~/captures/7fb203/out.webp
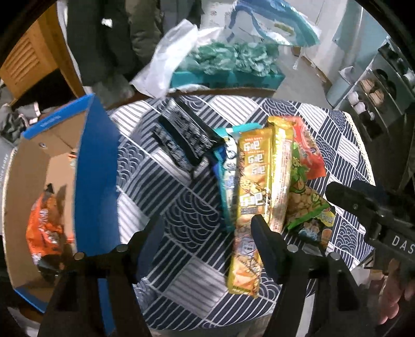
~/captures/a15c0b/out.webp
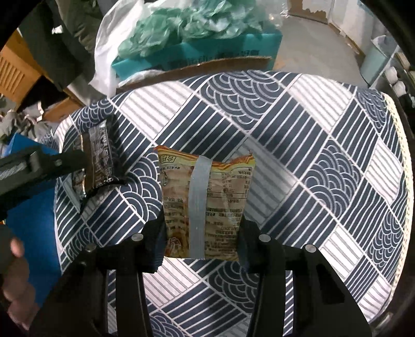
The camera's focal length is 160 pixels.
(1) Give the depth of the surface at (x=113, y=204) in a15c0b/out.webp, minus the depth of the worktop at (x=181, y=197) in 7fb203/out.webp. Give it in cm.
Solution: -5.6
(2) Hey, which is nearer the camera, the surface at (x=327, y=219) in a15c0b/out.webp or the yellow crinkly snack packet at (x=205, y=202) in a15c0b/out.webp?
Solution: yellow crinkly snack packet at (x=205, y=202) in a15c0b/out.webp
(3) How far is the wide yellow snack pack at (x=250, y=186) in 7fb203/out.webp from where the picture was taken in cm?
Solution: 17.7
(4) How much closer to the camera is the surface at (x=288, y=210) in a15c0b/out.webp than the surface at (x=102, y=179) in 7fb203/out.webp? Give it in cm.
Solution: 3.8
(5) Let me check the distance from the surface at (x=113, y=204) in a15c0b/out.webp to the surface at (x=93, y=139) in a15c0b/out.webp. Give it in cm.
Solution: 8.3
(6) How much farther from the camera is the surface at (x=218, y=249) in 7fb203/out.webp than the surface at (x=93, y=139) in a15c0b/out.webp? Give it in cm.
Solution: 4.7
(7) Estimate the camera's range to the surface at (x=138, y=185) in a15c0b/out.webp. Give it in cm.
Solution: 17.0
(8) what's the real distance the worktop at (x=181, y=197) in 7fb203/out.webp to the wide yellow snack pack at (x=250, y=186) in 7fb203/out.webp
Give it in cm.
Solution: 10.0
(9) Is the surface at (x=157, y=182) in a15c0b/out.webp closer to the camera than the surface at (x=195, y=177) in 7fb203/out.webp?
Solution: Yes.
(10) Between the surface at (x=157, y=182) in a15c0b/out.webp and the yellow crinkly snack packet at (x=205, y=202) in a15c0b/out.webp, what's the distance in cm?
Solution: 9.4
